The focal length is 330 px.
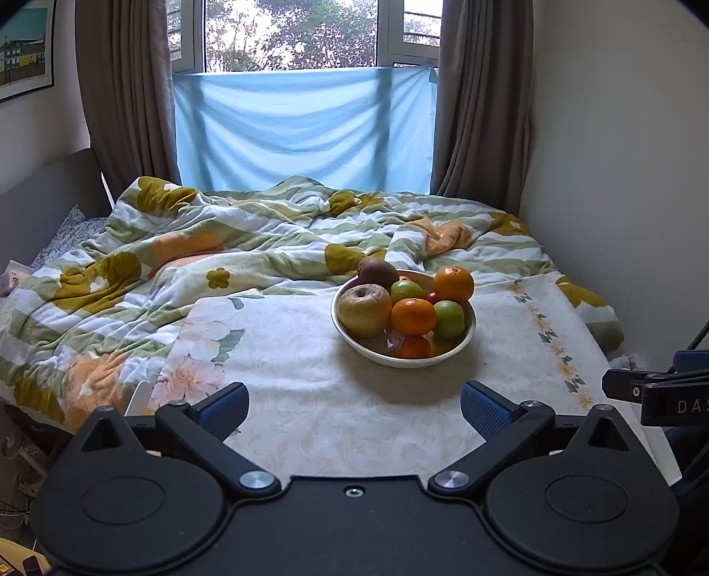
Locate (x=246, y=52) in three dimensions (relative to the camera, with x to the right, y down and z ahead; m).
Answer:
(-0.506, -1.205, 1.134)

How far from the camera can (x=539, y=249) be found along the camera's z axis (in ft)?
3.223

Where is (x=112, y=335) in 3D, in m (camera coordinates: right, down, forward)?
(-0.613, 0.066, 0.673)

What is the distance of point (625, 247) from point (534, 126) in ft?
2.384

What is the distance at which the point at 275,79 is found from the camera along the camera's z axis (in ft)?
4.001

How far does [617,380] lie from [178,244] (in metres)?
1.032

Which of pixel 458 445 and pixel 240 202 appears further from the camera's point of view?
pixel 240 202

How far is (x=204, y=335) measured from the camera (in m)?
0.435

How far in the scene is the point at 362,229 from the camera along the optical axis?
1.092 metres

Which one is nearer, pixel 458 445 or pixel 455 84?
pixel 458 445

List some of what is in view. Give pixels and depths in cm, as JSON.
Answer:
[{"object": "fruit bowl", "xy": [401, 356], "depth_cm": 39.0}]

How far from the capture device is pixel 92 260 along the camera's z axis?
808 mm

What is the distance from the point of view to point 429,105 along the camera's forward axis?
1347mm

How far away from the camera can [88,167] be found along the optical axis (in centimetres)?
107.9

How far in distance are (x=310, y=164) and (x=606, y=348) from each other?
4.718 feet

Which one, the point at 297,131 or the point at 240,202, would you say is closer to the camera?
the point at 240,202

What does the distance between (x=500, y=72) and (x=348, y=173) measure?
35.36 inches

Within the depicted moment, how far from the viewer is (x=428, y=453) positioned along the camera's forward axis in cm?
30.9
